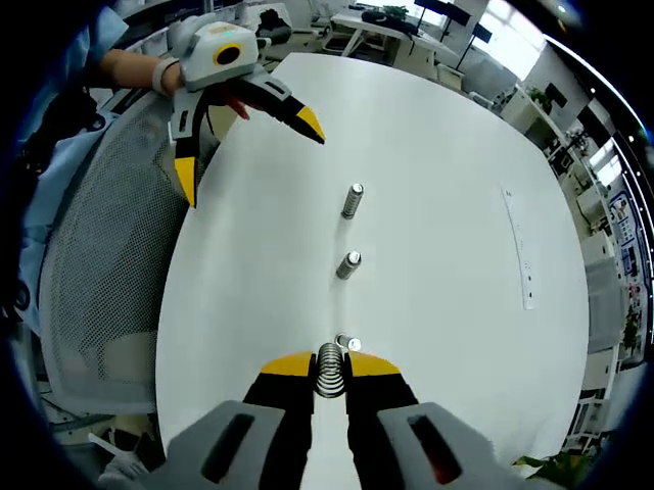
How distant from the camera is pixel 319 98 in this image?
36.9cm

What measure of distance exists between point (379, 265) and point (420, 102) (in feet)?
1.565

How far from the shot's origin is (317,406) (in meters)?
0.196

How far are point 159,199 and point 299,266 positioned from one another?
0.245m

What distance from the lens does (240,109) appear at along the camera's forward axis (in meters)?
0.216

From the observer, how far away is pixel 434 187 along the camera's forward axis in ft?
1.054

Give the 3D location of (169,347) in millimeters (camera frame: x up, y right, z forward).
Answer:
(-116, -198, 190)

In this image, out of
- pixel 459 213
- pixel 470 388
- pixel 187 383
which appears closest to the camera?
pixel 187 383

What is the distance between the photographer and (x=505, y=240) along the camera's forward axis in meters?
0.312

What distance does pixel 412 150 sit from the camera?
346 mm

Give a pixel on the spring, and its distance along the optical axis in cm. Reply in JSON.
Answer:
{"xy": [329, 370], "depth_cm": 9.8}

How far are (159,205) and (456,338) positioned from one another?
471mm

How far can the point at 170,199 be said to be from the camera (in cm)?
26.3

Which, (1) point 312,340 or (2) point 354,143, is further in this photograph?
(2) point 354,143

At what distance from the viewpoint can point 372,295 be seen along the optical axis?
0.814 ft

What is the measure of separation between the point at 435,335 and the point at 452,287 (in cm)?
7.2

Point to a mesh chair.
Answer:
(97, 255)

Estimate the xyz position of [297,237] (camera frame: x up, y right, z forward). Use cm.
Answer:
(1.9, -4.0, 25.9)

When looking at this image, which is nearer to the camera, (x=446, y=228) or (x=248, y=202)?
(x=248, y=202)
